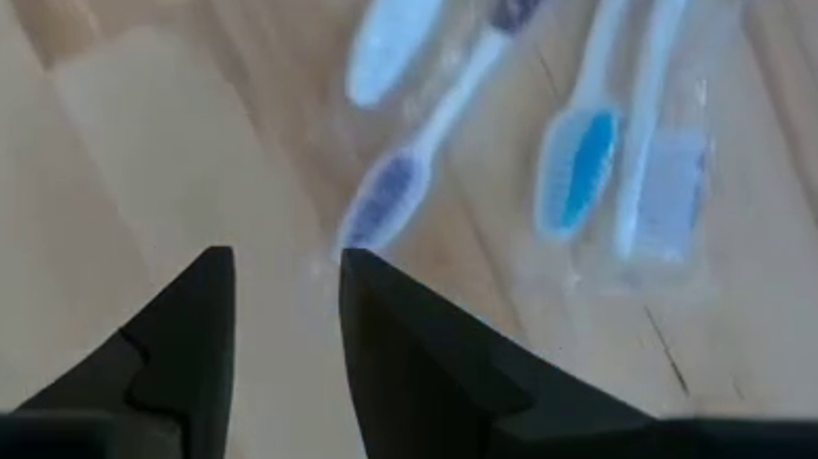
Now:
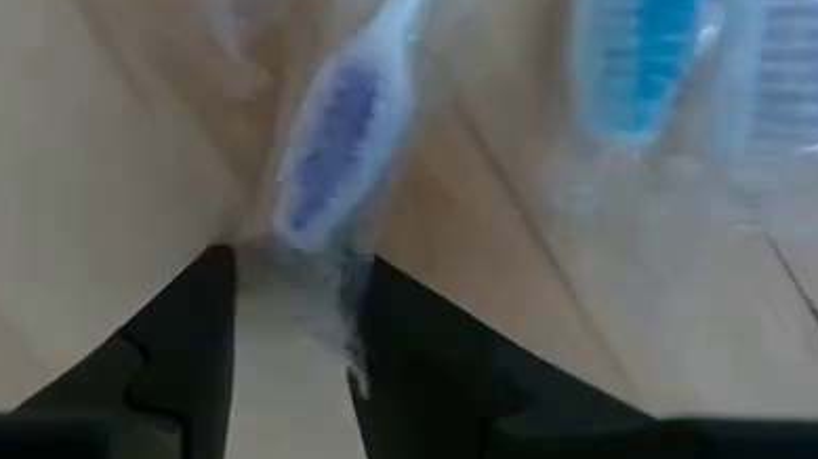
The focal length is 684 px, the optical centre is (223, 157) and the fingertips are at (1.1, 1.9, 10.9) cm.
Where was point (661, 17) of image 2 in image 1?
[583, 168]
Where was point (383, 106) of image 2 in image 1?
[415, 184]
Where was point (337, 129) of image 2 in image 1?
[385, 193]
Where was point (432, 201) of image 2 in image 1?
[440, 258]
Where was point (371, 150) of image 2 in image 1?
[402, 209]
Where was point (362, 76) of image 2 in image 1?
[406, 164]
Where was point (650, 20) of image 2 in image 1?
[578, 168]
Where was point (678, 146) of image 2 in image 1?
[590, 240]
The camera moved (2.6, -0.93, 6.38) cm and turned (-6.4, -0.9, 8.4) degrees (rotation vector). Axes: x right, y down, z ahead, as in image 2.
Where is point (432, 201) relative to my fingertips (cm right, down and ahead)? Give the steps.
Match in image 1: (440, 258)
Lens distortion: small
Corrected for the turn = (440, 258) rotated by (6.4, 0.9, -8.4) degrees = (457, 148)
Shift in y = 148 - 201 = -53 px
Pixels from centre = 148 - 157 = -9 px
Depth = (focal length * move down - pixels from centre * move ahead) / shift = (684 * (-0.93) - (-9) * 6.38) / (-53) = (-636.12 - (-57.42)) / (-53) = -578.7 / (-53) = 10.9 cm
Right of the camera = (x - centre x) * depth / focal length = (432 - 223) * 10.9 / 684 = 3.3 cm
Down from the camera = (y - centre y) * depth / focal length = (201 - 157) * 10.9 / 684 = 0.7 cm
Offset = (right, down, depth) - fingertips = (3.3, 0.7, 10.9) - (1.1, 1.9, 10.9) = (2.2, -1.2, 0.0) cm
Between the fingers? maybe
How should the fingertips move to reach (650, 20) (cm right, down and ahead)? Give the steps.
Match in image 1: (578, 168)
Lens distortion: small
Corrected for the turn = (578, 168) rotated by (6.4, 0.9, -8.4) degrees = (587, 38)
Shift in x = 587 - 650 = -63 px
Pixels from centre = 587 - 223 = 364 px
Depth = (focal length * move right - pixels from centre * move ahead) / shift = (684 * 2.6 - 364 * 6.38) / (-63) = (1778.4 - 2322.32) / (-63) = -543.92 / (-63) = 8.6 cm
Right of the camera = (x - centre x) * depth / focal length = (650 - 223) * 8.6 / 684 = 5.4 cm
Down from the camera = (y - centre y) * depth / focal length = (20 - 157) * 8.6 / 684 = -1.7 cm
Offset = (right, down, depth) - fingertips = (5.4, -1.7, 8.6) - (1.1, 1.9, 10.9) = (4.3, -3.6, -2.3) cm
Between the fingers? no
